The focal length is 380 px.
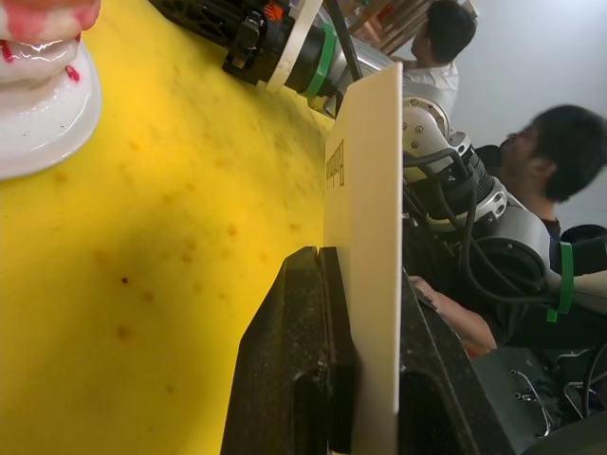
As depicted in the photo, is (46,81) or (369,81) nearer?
(369,81)

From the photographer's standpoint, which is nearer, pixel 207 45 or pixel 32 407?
pixel 32 407

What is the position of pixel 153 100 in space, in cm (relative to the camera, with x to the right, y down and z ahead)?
(-7.9, -6.6, 19.8)

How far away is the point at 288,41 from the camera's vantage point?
26.3 cm

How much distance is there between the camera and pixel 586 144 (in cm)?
86.3

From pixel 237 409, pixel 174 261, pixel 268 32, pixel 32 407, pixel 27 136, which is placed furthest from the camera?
pixel 268 32

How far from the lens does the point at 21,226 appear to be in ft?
0.373

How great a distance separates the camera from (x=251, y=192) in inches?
8.95

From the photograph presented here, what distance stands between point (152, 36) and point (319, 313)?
229 millimetres

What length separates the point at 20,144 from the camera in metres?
0.115

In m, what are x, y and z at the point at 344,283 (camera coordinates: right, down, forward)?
(0.008, 0.011, 0.069)

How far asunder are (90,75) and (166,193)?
5.6cm

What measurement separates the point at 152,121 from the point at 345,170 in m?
0.151

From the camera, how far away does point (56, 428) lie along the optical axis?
94mm

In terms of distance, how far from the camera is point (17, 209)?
11.6cm

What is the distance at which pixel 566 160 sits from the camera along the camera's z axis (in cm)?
87.8

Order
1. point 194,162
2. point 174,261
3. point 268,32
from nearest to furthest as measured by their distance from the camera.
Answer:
1. point 174,261
2. point 194,162
3. point 268,32

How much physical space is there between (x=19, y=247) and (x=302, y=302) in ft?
0.308

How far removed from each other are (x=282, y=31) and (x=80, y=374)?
0.242 m

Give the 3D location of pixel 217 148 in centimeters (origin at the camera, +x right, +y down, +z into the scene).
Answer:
(-5.1, -4.5, 22.3)

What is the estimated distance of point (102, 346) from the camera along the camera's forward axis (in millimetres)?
113

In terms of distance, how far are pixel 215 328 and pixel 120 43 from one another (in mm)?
162

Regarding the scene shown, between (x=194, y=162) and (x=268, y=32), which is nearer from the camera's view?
(x=194, y=162)
